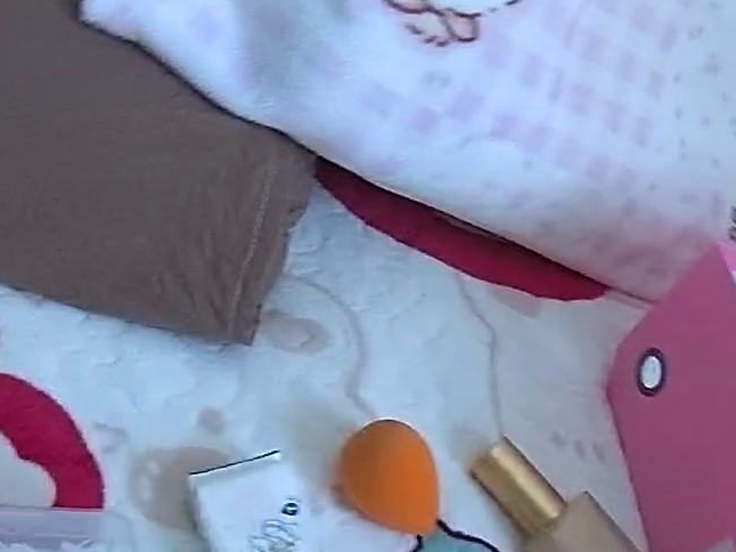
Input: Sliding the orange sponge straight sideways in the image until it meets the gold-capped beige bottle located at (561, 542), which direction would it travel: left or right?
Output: Right.
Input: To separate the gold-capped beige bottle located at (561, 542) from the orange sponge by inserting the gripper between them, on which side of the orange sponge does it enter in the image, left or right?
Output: Right.
